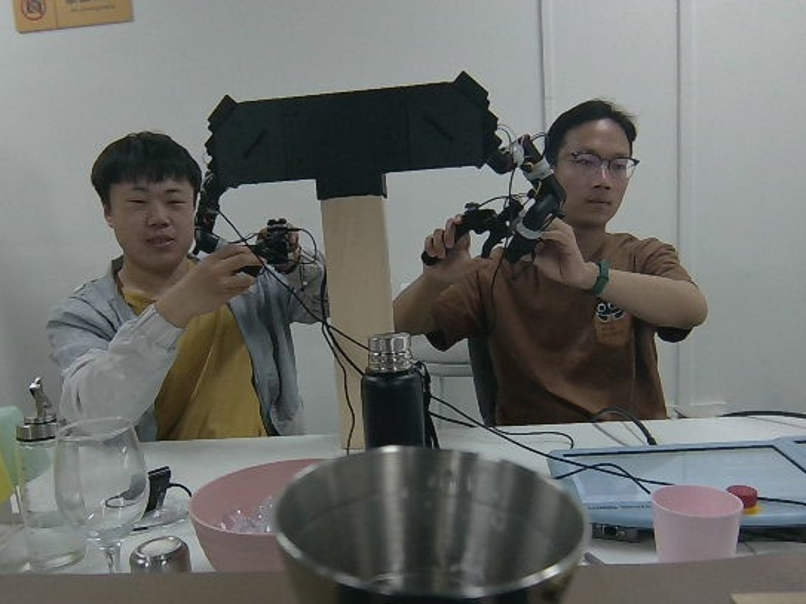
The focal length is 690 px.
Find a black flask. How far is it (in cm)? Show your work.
Location: (392, 385)
Edges: (361, 391), (422, 388)
Size in the image = √((422 − 361)² + (391 − 388)²) = 61 px
Physical size ≈ 6.7 cm
Distance = focal length × physical size ÷ size in the image = 690 × 6.7 ÷ 61 = 75.8 cm
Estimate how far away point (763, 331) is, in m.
2.304
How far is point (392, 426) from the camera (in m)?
0.754
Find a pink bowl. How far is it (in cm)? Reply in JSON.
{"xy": [244, 488], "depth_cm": 73.6}
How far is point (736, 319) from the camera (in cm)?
230.5
